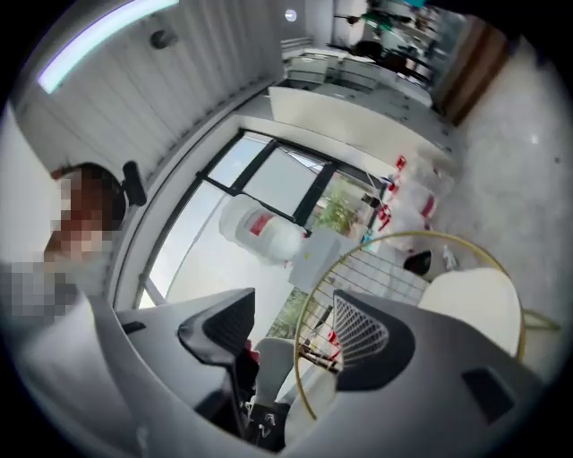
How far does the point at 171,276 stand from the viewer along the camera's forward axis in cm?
121.4

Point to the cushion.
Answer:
(470,300)

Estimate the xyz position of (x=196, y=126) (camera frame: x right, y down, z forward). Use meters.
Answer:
(-1.162, -1.249, 1.265)

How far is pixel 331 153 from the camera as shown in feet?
4.34

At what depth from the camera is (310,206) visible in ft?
4.51

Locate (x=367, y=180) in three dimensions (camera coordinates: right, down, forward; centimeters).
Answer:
(86.1, -50.8, 133.0)

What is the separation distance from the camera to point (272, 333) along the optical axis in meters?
1.11

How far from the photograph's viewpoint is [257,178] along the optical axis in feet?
4.93

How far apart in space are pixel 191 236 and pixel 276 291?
1.11m

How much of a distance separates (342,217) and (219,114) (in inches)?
79.81

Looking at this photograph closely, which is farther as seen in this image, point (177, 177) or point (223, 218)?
point (177, 177)

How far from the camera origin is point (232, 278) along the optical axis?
47.59 inches

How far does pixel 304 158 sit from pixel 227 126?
3.983ft

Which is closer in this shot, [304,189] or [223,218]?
[223,218]

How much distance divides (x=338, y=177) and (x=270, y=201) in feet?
2.87

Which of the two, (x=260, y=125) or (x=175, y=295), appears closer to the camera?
(x=175, y=295)

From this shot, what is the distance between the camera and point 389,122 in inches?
28.14

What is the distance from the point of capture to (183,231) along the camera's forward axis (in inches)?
53.13
